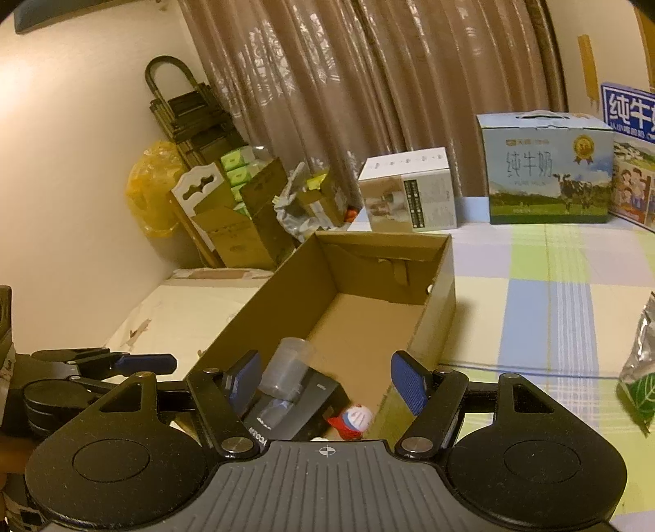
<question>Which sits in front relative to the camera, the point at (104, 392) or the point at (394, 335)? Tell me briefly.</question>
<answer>The closer one is the point at (104, 392).</answer>
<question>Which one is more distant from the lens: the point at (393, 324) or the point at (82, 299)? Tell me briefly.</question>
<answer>The point at (82, 299), I'd say.</answer>
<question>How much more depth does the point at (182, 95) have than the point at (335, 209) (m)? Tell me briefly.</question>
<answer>0.291 m, approximately.</answer>
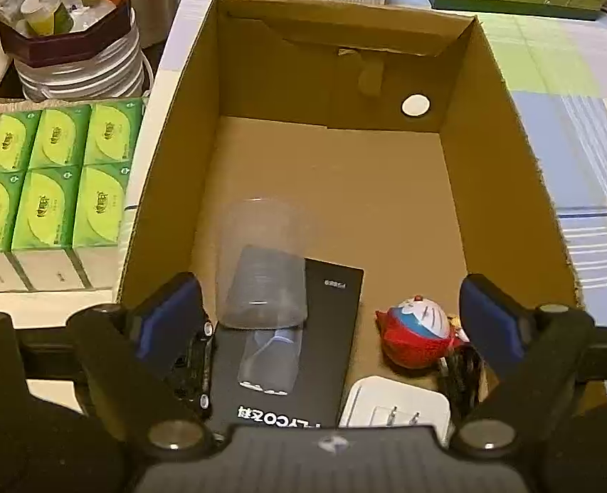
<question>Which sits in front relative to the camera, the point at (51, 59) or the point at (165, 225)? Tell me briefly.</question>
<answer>The closer one is the point at (165, 225).</answer>
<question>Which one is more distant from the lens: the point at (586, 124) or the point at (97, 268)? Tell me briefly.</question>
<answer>The point at (97, 268), I'd say.</answer>
